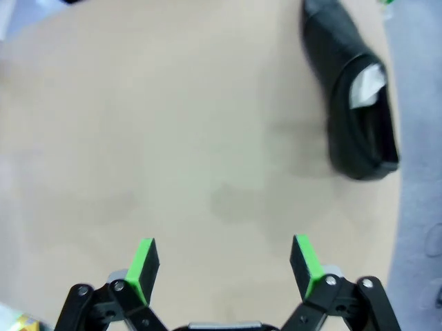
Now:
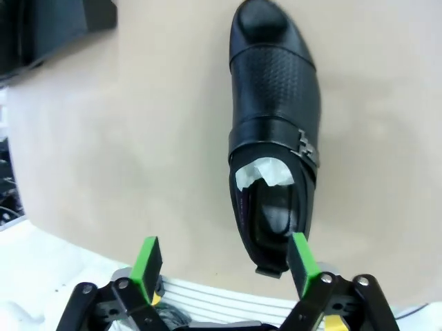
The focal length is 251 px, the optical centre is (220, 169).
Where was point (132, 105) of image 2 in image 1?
out of view
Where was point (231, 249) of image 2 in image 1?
[53, 295]
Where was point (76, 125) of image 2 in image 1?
out of view
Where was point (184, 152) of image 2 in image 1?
[17, 225]
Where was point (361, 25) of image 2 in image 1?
[102, 132]
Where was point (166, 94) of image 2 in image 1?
[5, 186]
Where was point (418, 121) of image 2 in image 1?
[148, 202]
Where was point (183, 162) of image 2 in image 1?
[17, 232]
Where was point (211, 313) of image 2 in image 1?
out of view
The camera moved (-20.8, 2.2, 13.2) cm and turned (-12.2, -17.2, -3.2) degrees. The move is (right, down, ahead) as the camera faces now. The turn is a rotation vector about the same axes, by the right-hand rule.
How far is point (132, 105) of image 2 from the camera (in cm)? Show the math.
Same point in image 1: out of view, so can't triangulate
Depth by eye ~ 32.2 cm
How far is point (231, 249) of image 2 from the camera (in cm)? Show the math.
Same point in image 1: (53, 295)
Lens distortion: too large to triangulate
Depth by eye ~ 32.6 cm
